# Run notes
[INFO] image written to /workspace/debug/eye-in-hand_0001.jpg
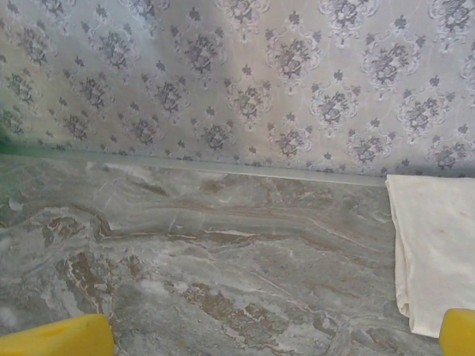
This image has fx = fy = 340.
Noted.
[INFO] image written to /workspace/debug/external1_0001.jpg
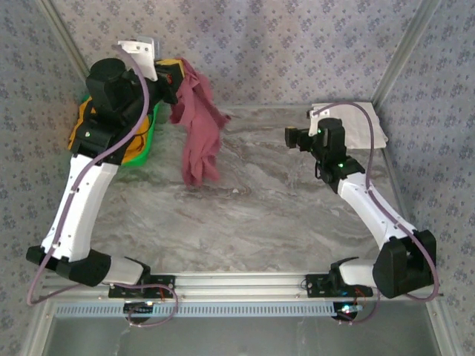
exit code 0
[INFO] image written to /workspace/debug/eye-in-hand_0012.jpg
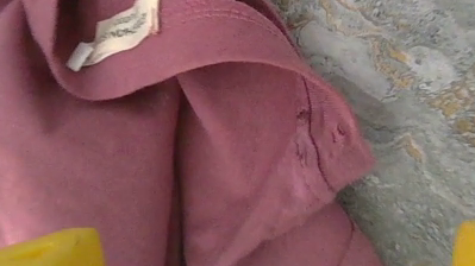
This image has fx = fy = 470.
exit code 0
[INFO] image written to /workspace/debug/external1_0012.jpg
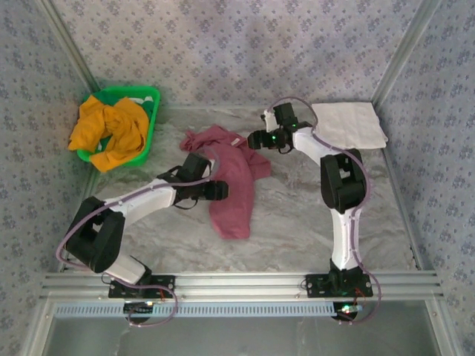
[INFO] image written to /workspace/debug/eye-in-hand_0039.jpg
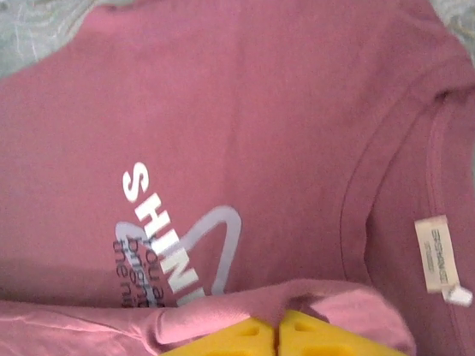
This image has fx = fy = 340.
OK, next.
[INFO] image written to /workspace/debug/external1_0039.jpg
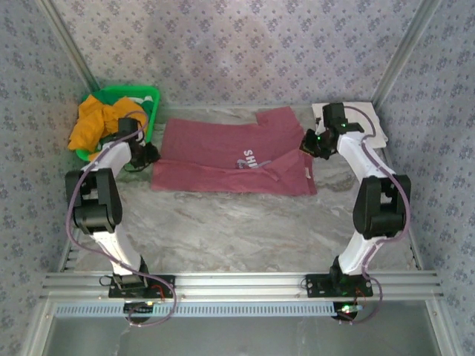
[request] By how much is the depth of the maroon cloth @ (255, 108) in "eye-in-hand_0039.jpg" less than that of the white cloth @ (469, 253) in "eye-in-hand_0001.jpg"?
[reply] 15.6 cm
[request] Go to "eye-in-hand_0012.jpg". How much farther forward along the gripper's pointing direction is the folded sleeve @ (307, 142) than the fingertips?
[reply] 4.3 cm
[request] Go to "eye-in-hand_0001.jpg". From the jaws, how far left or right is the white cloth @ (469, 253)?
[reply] right by 22.8 cm
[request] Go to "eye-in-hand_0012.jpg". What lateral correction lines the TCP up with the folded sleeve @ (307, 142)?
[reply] right by 0.9 cm
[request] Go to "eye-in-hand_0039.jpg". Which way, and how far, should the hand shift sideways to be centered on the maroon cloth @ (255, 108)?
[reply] left by 1.3 cm
